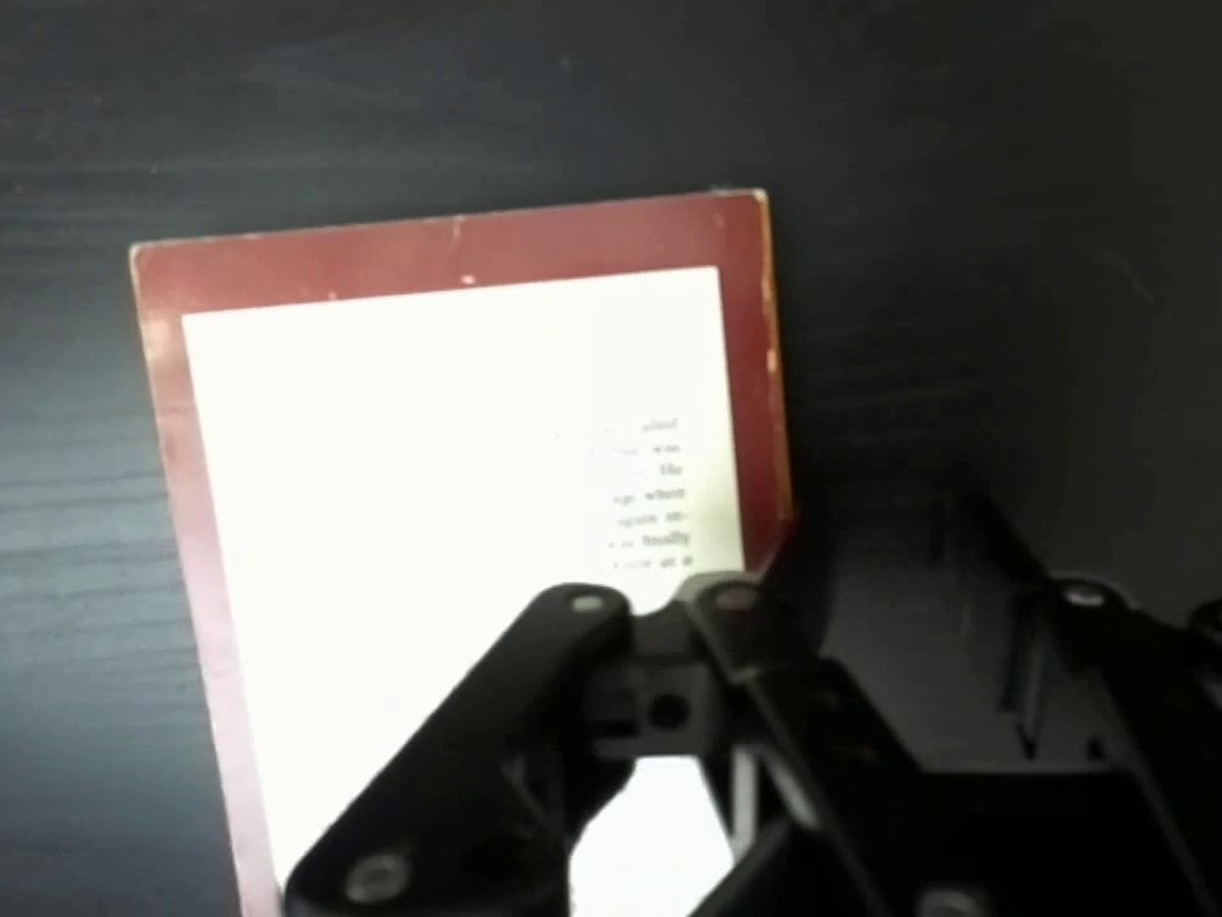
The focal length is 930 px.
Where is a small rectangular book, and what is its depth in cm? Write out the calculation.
Location: (470, 392)
Endpoints: (185, 582), (787, 527)
Size in pixels = sqrt((787 - 185)**2 + (582 - 527)**2) = 605 px
Real size ~ 11.6 cm
Depth = focal length * real size / size in pixels = 930 * 11.6 / 605 = 17.8 cm
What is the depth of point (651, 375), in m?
0.170
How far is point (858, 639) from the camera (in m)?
0.185
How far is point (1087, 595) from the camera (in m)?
0.131
